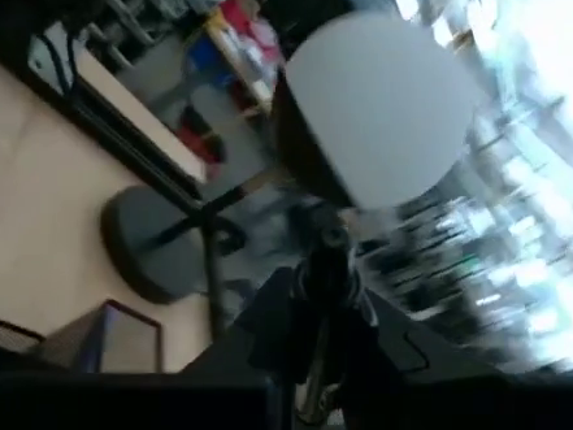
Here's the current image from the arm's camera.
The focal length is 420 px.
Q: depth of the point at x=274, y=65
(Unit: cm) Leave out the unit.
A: 247.7
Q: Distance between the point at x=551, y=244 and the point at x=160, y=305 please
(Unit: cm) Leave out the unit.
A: 369.3
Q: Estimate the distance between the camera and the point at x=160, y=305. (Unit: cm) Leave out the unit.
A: 47.6
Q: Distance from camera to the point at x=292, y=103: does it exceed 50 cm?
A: No
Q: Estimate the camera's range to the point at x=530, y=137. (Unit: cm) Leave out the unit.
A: 341.2
